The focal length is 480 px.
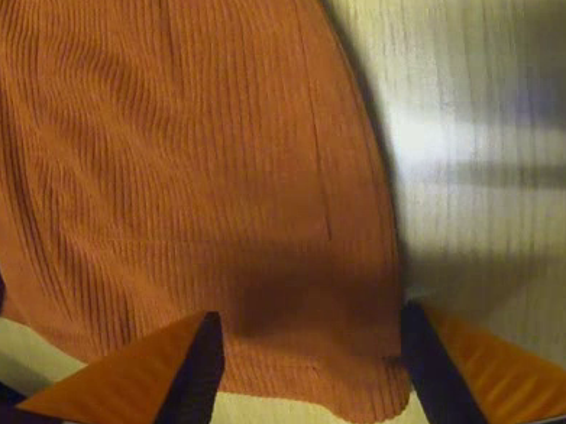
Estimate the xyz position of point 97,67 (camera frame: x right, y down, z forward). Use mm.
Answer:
(-74, -61, 162)

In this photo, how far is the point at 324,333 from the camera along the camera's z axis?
0.160 metres

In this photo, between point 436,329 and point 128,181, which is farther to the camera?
point 128,181

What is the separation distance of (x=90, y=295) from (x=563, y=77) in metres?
0.207

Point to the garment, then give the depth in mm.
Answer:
(136, 68), 161 mm

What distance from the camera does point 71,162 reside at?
0.178 meters

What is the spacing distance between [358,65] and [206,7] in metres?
0.059

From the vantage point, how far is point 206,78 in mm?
152

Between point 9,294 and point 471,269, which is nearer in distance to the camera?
point 471,269

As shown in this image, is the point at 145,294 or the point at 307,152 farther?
the point at 145,294

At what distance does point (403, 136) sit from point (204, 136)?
67 mm

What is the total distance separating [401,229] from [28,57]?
170mm

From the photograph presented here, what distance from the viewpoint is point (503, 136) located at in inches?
4.98

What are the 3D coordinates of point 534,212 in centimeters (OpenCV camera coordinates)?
(7.7, 0.3, 12.8)

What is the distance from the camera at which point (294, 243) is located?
157 millimetres

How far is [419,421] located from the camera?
167 mm

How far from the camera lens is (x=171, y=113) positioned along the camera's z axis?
16.0cm

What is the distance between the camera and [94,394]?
104 millimetres
